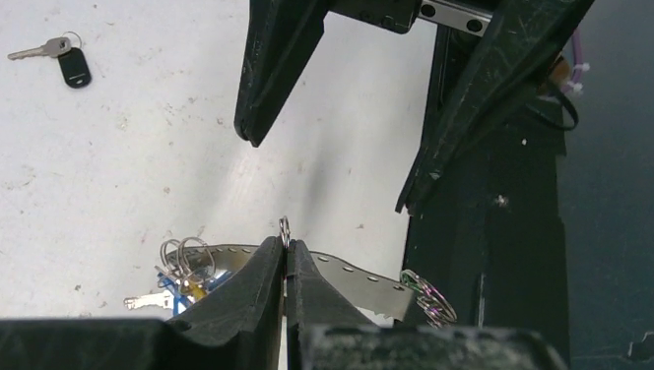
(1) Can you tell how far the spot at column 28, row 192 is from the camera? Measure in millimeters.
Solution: 309 mm.
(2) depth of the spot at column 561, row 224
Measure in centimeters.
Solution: 37.7 cm.
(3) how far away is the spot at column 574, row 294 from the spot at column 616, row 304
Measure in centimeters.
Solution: 3.5 cm.
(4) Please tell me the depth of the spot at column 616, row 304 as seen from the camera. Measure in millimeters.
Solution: 350 mm.
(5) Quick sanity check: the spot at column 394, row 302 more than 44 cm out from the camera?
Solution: No.
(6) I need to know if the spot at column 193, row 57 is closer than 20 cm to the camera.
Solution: No.
